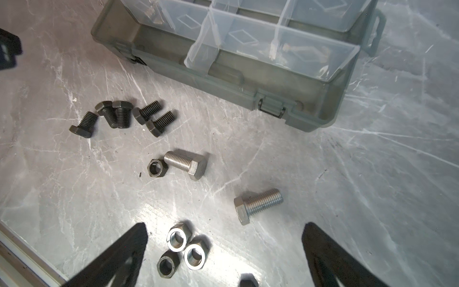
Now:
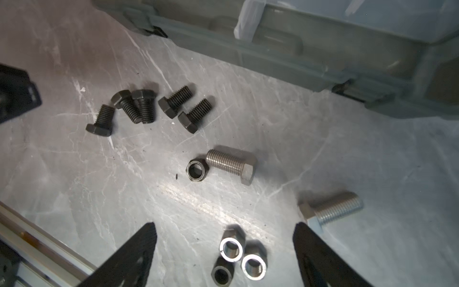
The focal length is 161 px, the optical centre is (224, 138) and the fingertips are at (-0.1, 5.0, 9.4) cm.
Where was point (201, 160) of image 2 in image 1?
[161, 160]
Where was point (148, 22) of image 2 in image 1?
[130, 53]
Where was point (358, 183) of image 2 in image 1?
[282, 182]
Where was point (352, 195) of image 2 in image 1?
[276, 191]
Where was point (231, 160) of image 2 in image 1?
[183, 159]
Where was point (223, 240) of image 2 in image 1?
[170, 231]
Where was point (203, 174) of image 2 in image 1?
[160, 172]
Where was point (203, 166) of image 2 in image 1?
[162, 165]
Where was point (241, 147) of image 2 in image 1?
[195, 151]
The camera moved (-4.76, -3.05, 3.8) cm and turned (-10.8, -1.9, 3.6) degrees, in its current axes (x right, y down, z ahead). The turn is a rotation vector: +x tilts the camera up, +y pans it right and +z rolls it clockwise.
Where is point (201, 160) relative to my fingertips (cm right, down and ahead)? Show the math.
Match in image 1: (161, 160)
Lens distortion: small
Without the rotation = (161, 160) rotated by (10.8, 1.9, -3.6) degrees = (168, 133)
Shift in x = 168 - 201 = -33 px
Pixels from centre = 168 - 224 = -56 px
Depth = (focal length * move right - pixels from centre * move ahead) / shift = (161 * (-4.76) - (-56) * 3.8) / (-33) = (-766.36 - (-212.8)) / (-33) = -553.56 / (-33) = 16.8 cm
Right of the camera ≈ -2.4 cm
Down from the camera ≈ 2.1 cm
Offset = (right, down, depth) - fingertips = (-2.4, 2.1, 16.8) - (-0.1, 5.0, 9.4) = (-2.3, -2.9, 7.4) cm
Between the fingers? no
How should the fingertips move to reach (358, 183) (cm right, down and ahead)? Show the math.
Match in image 1: (282, 182)
Lens distortion: small
Without the rotation = (282, 182) rotated by (10.8, 1.9, -3.6) degrees = (288, 147)
Shift in x = 288 - 358 = -70 px
Pixels from centre = 288 - 224 = 64 px
Depth = (focal length * move right - pixels from centre * move ahead) / shift = (161 * (-4.76) - 64 * 3.8) / (-70) = (-766.36 - 243.2) / (-70) = -1009.56 / (-70) = 14.4 cm
Right of the camera ≈ 12.0 cm
Down from the camera ≈ 3.7 cm
Offset = (right, down, depth) - fingertips = (12.0, 3.7, 14.4) - (-0.1, 5.0, 9.4) = (12.1, -1.3, 5.0) cm
Between the fingers? no
